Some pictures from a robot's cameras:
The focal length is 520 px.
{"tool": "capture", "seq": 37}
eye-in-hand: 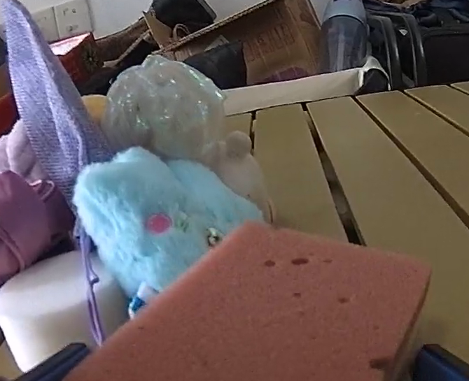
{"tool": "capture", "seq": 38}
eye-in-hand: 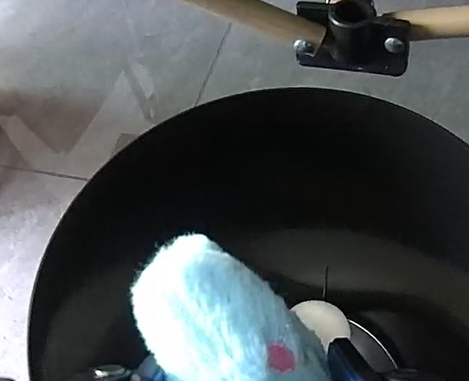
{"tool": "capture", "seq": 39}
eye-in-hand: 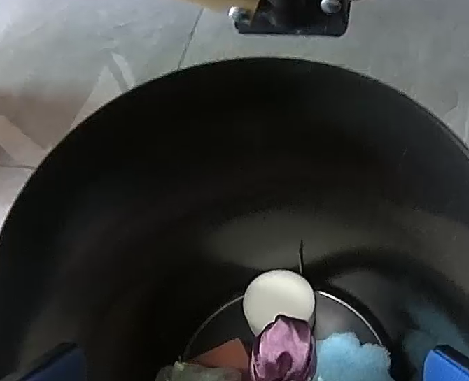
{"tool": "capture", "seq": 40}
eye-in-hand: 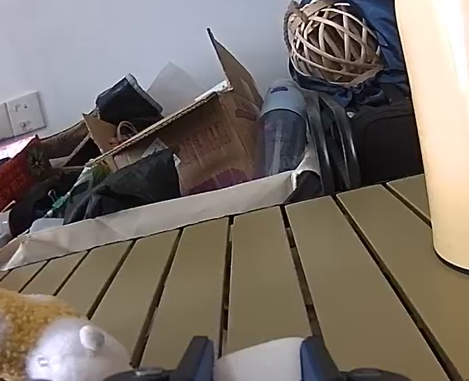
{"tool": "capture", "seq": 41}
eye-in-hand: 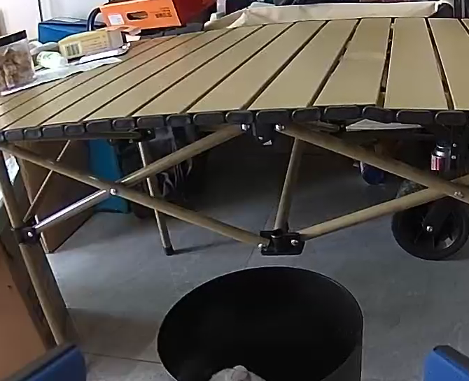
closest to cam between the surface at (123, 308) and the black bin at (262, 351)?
The black bin at (262, 351).

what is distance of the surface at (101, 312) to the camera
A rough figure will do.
106 cm.

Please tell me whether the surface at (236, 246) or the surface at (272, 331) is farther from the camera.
The surface at (236, 246).

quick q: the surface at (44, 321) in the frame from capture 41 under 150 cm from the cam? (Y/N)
Y.

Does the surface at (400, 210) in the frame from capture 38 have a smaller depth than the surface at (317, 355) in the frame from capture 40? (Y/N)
N.

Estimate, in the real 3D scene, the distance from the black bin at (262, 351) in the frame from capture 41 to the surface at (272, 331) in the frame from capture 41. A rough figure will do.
4 cm.

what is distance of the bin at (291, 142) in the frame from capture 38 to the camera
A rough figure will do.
27 cm.

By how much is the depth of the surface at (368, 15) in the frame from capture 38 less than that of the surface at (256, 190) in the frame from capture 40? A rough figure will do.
44 cm.

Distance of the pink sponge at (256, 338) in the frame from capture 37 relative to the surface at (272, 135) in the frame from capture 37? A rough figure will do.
40 cm.

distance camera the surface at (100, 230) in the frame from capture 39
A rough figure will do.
28 cm.

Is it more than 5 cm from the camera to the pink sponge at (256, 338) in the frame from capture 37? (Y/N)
Y.

